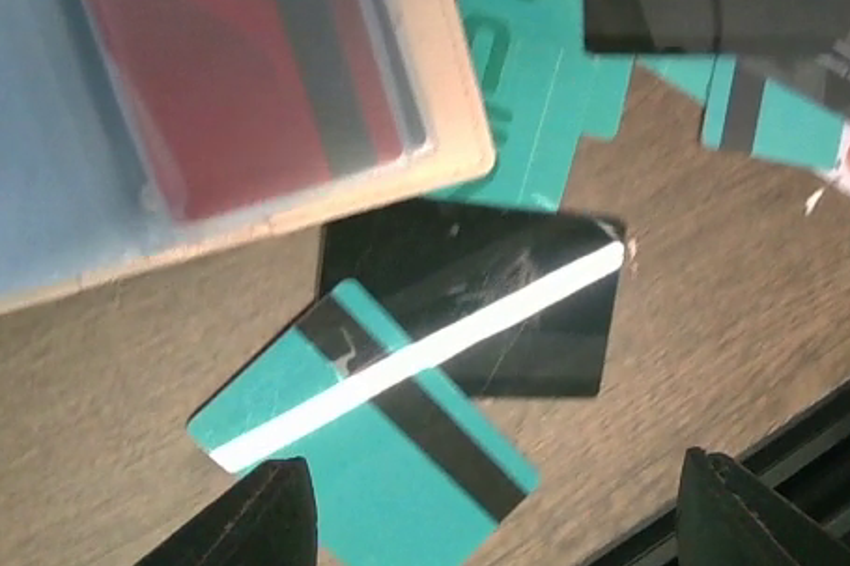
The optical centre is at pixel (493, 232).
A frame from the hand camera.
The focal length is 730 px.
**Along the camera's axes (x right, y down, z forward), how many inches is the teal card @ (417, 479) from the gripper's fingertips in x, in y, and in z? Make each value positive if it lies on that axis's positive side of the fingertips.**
(-0.8, 1.3, 4.2)

